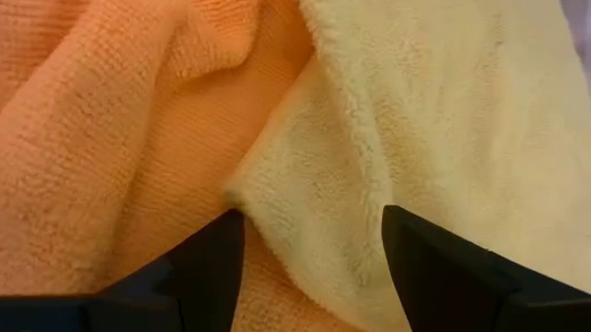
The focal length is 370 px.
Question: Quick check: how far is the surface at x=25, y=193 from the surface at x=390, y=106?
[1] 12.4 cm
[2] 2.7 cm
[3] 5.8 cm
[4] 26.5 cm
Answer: 1

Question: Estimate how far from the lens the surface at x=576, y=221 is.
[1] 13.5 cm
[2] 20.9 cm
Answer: 2

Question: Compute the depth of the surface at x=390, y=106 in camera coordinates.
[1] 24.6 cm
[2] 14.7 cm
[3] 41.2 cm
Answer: 2

